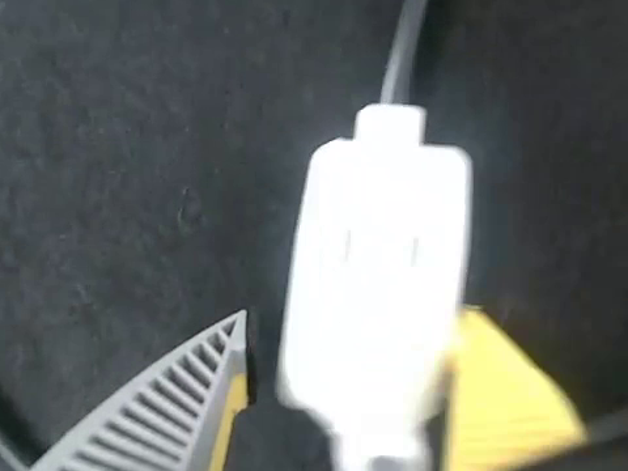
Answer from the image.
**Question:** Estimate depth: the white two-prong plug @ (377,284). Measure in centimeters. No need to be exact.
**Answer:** approximately 10 centimeters

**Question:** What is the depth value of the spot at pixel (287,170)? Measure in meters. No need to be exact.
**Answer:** approximately 0.13 meters

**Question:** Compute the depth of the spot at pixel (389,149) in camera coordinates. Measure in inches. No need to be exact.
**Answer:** approximately 4 inches

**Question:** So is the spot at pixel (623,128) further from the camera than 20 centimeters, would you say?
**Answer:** no

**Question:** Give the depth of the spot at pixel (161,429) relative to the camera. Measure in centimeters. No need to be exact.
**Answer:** approximately 9 centimeters

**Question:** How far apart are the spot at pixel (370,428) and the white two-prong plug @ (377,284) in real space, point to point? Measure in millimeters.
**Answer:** approximately 24 millimeters

